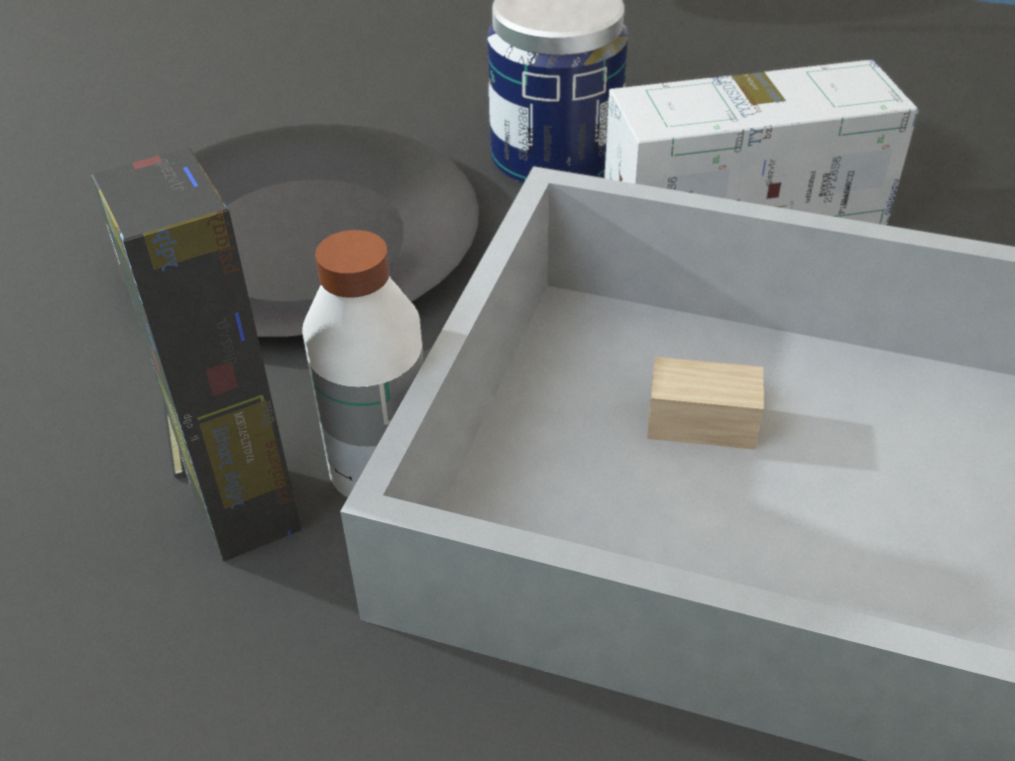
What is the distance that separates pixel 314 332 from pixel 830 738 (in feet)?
0.89

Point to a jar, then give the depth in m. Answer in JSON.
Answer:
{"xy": [553, 83], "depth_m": 0.673}

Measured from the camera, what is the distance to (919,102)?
2.650 feet

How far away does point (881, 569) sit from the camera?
50.3 centimetres

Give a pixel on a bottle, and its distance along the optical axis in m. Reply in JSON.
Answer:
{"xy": [358, 350], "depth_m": 0.473}

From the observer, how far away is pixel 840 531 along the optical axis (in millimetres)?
519

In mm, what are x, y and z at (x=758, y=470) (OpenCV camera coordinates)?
(124, 44, 547)

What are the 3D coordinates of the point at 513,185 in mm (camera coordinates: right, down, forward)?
(4, -130, 737)

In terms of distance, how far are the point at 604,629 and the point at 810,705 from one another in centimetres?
8.4

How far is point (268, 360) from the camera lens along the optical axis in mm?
615

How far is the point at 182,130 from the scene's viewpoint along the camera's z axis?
79.4cm

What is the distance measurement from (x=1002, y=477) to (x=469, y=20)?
1.893 feet

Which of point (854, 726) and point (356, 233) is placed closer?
point (854, 726)

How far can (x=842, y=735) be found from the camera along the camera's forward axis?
433mm

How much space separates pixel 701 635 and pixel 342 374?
0.611 feet

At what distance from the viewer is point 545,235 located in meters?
0.62

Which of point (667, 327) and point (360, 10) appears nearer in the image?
point (667, 327)

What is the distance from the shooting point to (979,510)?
527 mm

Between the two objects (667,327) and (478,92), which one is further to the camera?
(478,92)
